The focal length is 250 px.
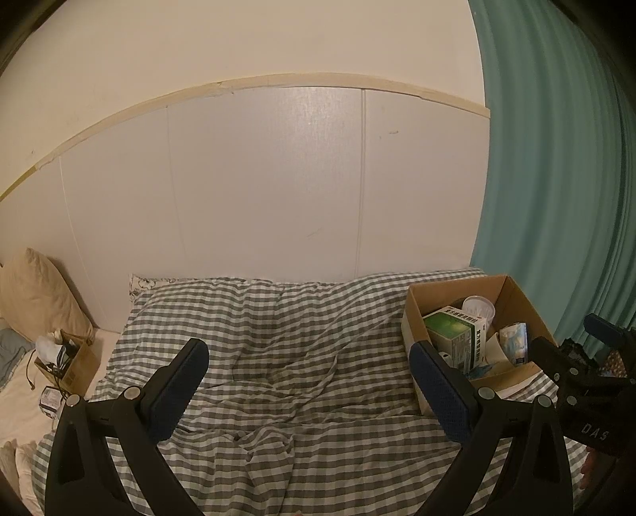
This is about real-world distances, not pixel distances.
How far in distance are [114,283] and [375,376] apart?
0.673 metres

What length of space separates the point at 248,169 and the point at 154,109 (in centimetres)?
25.2

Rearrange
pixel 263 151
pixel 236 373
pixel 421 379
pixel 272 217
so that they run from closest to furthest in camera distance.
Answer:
pixel 421 379, pixel 236 373, pixel 263 151, pixel 272 217

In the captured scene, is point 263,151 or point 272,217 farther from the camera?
point 272,217

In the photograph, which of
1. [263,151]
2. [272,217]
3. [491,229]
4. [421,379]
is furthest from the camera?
[491,229]

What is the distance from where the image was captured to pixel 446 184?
17.83 inches

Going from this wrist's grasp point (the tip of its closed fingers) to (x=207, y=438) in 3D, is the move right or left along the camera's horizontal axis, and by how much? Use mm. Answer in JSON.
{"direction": "left", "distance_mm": 126}

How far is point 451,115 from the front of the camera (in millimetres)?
377

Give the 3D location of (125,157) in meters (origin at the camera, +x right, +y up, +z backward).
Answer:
(-0.399, 0.242, -0.371)

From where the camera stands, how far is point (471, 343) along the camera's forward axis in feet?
0.862

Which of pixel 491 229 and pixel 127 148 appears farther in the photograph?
pixel 491 229

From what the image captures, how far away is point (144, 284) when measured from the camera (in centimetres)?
48.3

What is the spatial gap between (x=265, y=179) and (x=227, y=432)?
425mm

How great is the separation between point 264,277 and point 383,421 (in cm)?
38.0

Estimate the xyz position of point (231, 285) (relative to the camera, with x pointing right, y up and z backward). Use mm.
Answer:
(-161, -32, -477)

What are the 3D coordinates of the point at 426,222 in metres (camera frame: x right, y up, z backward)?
(0.255, 0.104, -0.493)

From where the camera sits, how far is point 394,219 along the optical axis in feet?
1.595

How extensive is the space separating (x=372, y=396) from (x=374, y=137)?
0.445 meters

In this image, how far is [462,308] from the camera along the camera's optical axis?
0.322 metres

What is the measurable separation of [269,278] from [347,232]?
0.194m

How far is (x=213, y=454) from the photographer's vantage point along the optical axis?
20.1 cm

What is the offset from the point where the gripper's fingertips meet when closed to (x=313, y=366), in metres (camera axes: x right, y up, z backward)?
(0.003, -0.122, -0.243)

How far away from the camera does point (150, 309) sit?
1.293ft

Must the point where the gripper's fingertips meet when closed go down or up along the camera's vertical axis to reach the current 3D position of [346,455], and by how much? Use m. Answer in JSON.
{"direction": "down", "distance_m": 0.162}

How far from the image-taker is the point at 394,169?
1.435ft

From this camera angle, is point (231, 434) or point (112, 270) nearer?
point (231, 434)

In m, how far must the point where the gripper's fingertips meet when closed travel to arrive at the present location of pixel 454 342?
0.225
